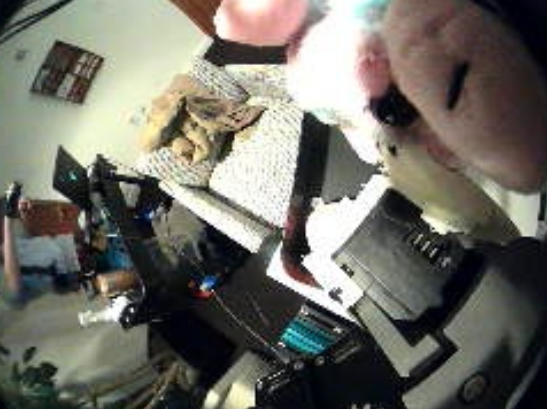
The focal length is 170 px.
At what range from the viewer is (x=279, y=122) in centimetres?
83.6

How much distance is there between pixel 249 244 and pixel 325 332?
39.9 centimetres

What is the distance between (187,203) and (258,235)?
40.7 centimetres

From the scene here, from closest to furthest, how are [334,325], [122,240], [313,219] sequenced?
[313,219] < [334,325] < [122,240]

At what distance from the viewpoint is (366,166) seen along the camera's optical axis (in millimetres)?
368

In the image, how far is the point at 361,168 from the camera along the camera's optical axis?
0.371 metres

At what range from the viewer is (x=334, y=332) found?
39.5 centimetres

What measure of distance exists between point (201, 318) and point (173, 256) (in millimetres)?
764

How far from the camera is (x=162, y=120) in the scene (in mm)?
572

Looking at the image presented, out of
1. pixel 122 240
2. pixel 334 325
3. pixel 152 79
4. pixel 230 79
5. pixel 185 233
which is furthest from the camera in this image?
pixel 152 79

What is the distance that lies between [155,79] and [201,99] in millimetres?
1623

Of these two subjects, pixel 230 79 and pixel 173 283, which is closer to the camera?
pixel 173 283

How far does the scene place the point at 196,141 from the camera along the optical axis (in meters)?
0.708

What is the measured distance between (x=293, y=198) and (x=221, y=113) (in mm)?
708

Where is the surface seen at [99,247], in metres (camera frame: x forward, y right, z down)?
(0.618, -0.899, 0.212)

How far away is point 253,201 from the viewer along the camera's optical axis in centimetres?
85.1

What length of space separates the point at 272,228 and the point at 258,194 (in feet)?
0.594

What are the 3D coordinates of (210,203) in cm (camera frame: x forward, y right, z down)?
(78.4, -29.7, -0.7)

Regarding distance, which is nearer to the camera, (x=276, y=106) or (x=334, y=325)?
(x=334, y=325)

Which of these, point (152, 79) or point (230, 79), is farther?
point (152, 79)

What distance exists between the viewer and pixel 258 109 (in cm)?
82.0

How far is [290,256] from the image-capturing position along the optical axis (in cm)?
31.3

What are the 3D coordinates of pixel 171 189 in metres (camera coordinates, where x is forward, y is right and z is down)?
(0.844, -0.551, -0.087)
